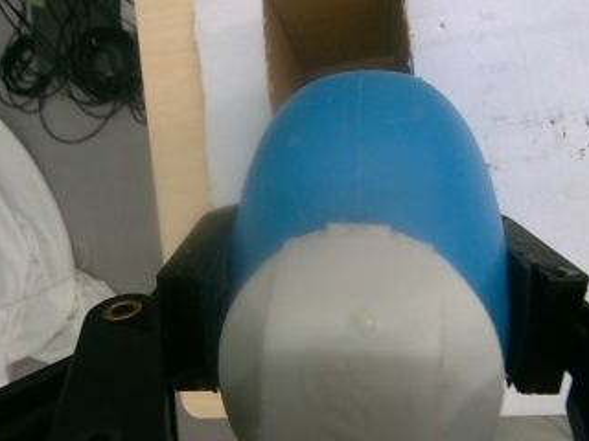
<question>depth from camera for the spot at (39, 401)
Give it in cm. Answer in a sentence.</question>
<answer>In this image, the depth of the spot at (39, 401) is roughly 7.0 cm.</answer>
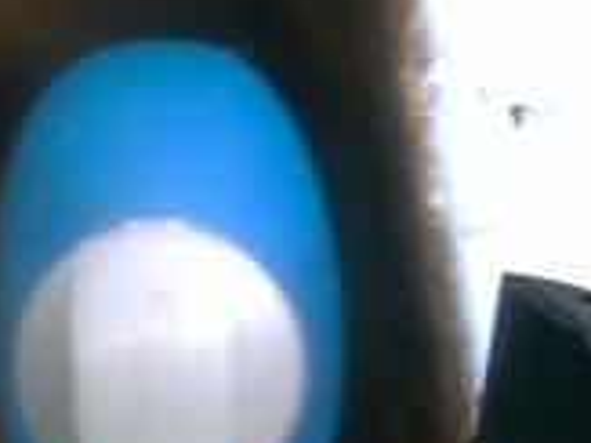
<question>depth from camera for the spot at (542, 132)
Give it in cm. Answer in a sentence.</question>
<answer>In this image, the depth of the spot at (542, 132) is roughly 29.3 cm.</answer>
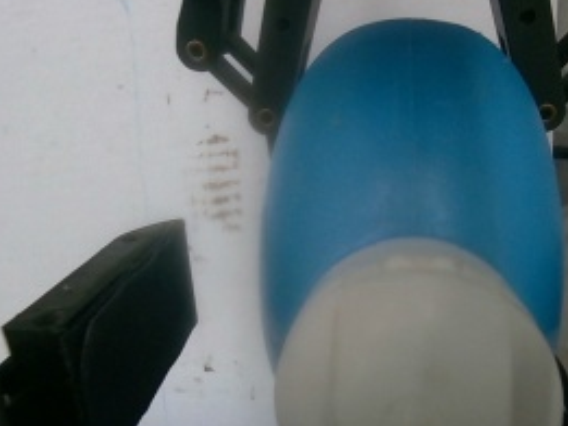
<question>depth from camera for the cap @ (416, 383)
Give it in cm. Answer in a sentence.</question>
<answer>In this image, the depth of the cap @ (416, 383) is roughly 3.9 cm.</answer>
